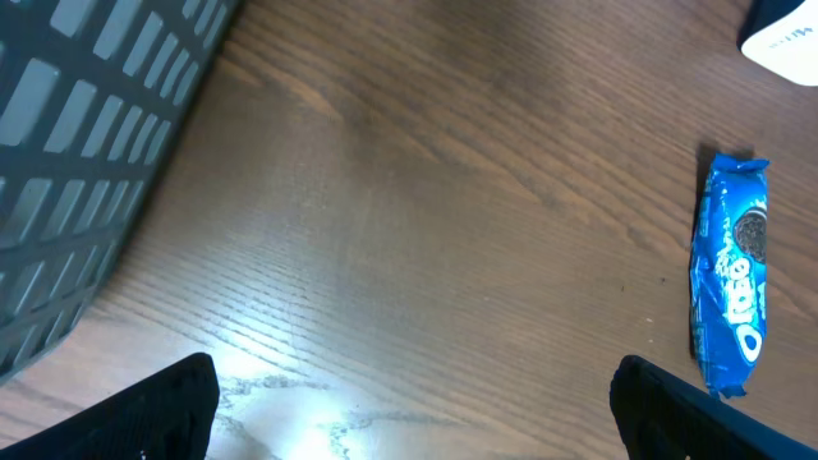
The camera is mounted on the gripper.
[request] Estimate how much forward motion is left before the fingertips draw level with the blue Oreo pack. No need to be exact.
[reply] about 0.22 m
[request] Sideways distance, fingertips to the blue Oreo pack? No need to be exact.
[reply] 0.26 m right
